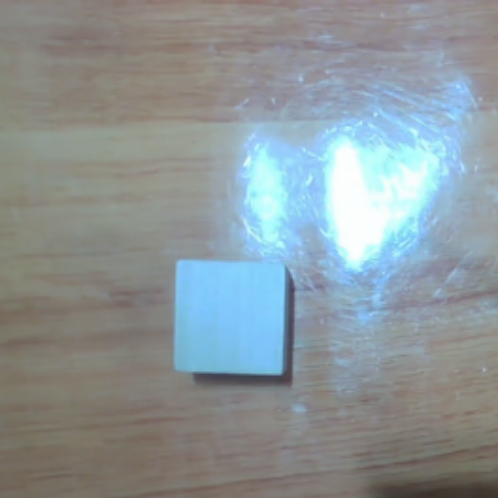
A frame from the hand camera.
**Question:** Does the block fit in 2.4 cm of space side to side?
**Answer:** No.

